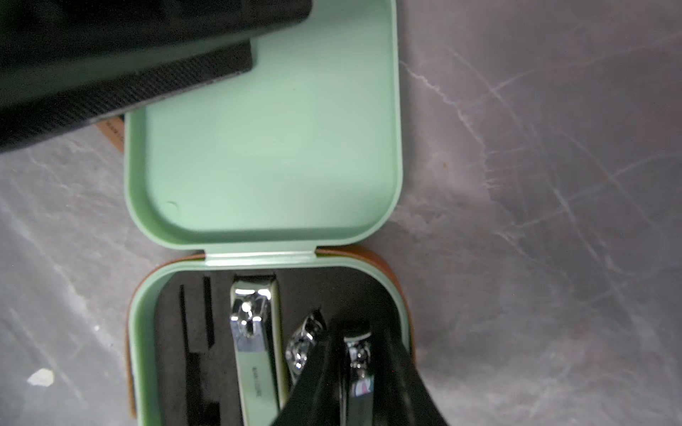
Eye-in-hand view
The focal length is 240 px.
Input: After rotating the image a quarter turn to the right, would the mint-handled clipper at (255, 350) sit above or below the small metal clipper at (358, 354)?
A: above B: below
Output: A
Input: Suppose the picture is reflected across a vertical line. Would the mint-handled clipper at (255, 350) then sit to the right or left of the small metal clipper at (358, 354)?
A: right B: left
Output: A
